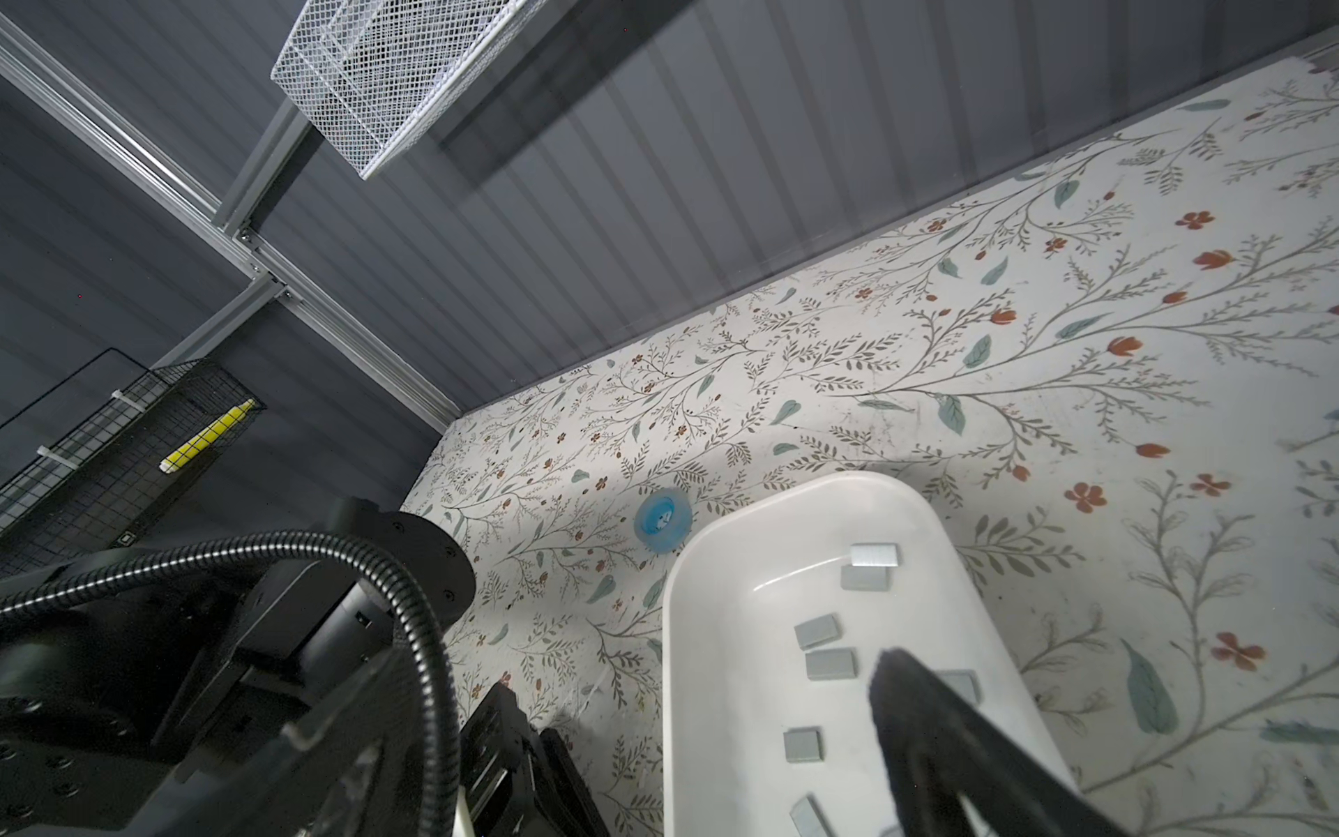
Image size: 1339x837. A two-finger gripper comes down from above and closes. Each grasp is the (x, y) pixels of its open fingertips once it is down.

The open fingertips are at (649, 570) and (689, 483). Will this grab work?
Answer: Yes

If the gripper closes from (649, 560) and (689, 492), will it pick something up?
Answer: Yes

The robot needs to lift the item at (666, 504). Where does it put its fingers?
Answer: [[640, 556], [694, 490]]

